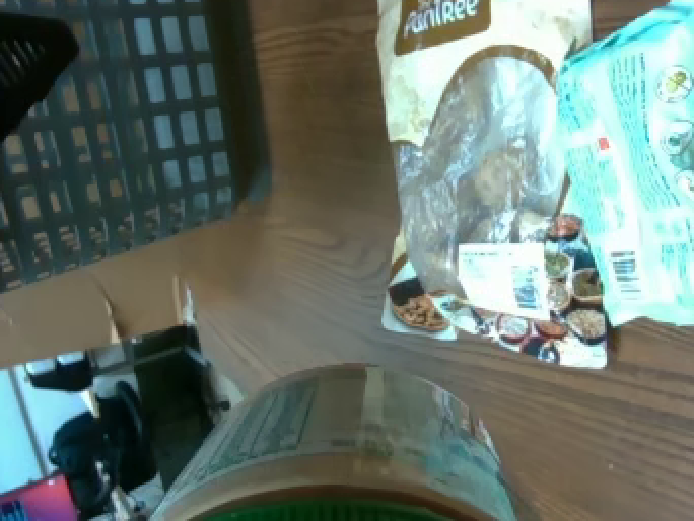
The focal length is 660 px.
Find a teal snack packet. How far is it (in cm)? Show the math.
Position in the image: (652, 138)
Edges: (633, 23), (685, 325)
Size in the image = √((685 - 633)² + (325 - 23)²) = 306 px
Physical size ≈ 12.4 cm
Distance = focal length × physical size / size in the image = 660 × 12.4 / 306 = 26.7 cm
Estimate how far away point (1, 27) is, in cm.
27.2
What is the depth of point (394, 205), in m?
0.457
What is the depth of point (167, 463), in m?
4.095
